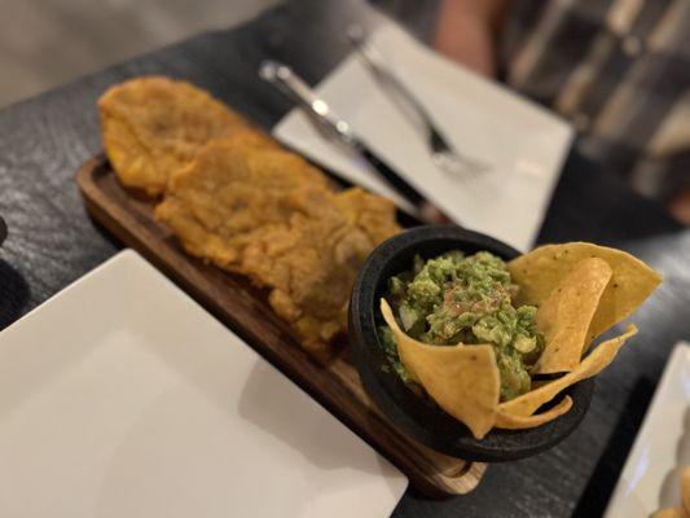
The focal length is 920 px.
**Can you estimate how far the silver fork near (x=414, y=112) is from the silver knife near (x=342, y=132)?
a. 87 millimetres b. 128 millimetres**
a

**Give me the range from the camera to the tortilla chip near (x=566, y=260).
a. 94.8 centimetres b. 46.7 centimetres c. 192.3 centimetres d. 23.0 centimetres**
b

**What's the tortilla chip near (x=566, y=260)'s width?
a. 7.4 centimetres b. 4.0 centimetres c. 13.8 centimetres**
a

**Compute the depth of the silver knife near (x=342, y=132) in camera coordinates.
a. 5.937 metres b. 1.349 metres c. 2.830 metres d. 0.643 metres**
d

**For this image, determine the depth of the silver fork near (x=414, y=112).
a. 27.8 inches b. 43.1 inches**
a

